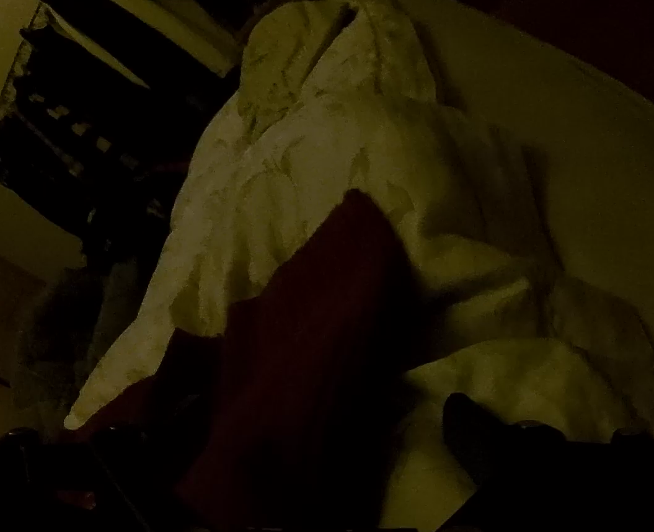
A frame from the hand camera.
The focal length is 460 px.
<question>Pick the farther one: the spot at [604, 172] or the spot at [429, 242]. Reply in plain English.</question>
<answer>Comparing the spot at [604, 172] with the spot at [429, 242], the object at greater depth is the spot at [604, 172].</answer>
<question>Measure the straight-line distance from the spot at [429, 242] to the spot at [72, 27]. Use cm. No need to be exact. Reply in plain English.</question>
<answer>The segment joining the spot at [429, 242] and the spot at [72, 27] has a length of 201 centimeters.</answer>
<question>What is the distance between the camera and the spot at [182, 255]? Use cm. No need to be exact. Reply in plain English.</question>
<answer>Seen from the camera, the spot at [182, 255] lies at a depth of 68 centimeters.</answer>
<question>How far back from the lens is the spot at [72, 27]? Use cm. No need to be exact. Reply in plain English.</question>
<answer>The z-distance from the camera to the spot at [72, 27] is 156 centimeters.</answer>
<question>Which has the larger depth value, the spot at [88, 382] or the spot at [460, 92]? Reply in plain English.</question>
<answer>Between the spot at [88, 382] and the spot at [460, 92], the more distant from the lens is the spot at [88, 382].</answer>
